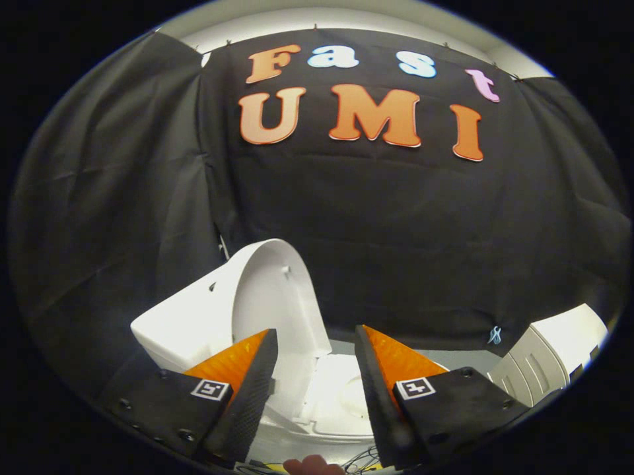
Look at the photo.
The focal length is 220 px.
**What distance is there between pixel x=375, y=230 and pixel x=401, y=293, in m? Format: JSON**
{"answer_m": 0.386}

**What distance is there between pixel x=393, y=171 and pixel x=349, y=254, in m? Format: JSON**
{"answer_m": 0.478}

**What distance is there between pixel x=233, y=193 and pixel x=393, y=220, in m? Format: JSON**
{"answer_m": 0.817}

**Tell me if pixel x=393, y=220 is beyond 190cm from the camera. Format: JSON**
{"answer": false}

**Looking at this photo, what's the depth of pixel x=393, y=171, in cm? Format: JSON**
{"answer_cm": 84.2}

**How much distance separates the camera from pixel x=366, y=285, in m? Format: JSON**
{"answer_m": 1.009}

